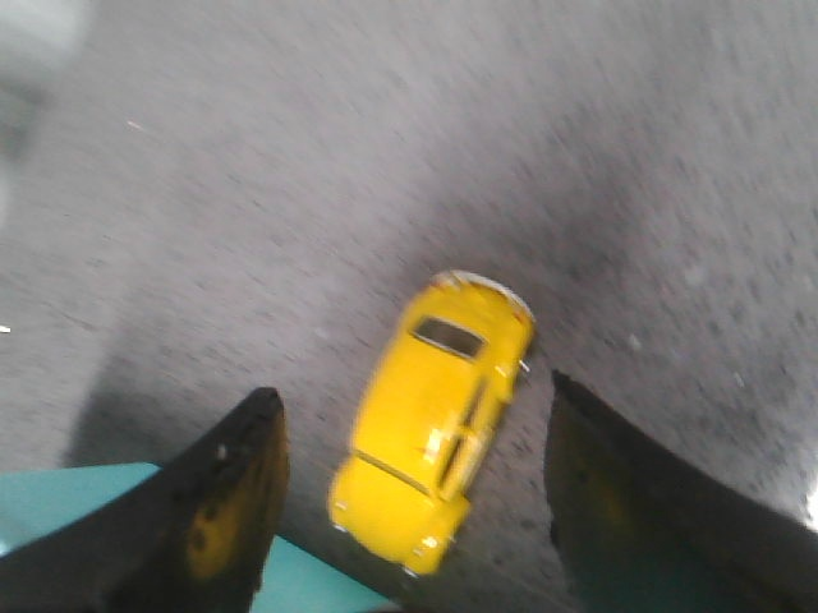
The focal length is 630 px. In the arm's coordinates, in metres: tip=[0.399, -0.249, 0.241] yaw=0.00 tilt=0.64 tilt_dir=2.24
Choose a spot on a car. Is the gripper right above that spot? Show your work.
Car: pixel (441, 386)
Going straight down, the gripper lands at: (538, 418)
Offset right in the picture ≈ -0.023 m
Offset up in the picture ≈ 0.010 m
Picture right, in the arm's axes = (cos(yaw), sin(yaw)) = (cos(0.00), sin(0.00)) = (1.000, 0.000)
Picture up, in the arm's axes = (-sin(yaw), cos(yaw)) = (0.000, 1.000)
Move = offset right × picture right + offset up × picture up = -0.023 × (1.000, 0.000) + 0.010 × (0.000, 1.000) = (-0.023, 0.010) m
Goal = tip + move = (0.399, -0.249) + (-0.023, 0.010) = (0.376, -0.239) m
Length of the move = √((-0.023)² + 0.010²) = 0.025 m
Lined up (within 0.02 m)? 0.025 ≥ 0.02, so no
